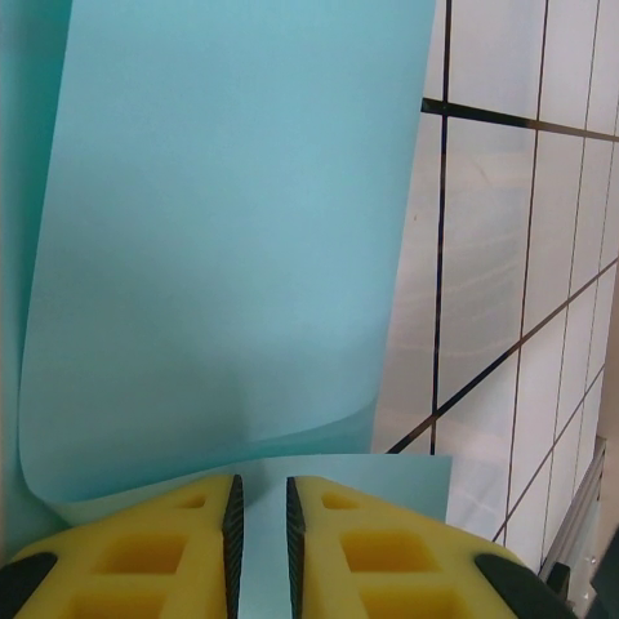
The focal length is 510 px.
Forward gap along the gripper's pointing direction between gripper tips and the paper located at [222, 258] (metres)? 0.018 m.
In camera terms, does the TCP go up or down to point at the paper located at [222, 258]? Up.
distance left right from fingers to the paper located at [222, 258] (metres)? Left: 0.008 m.
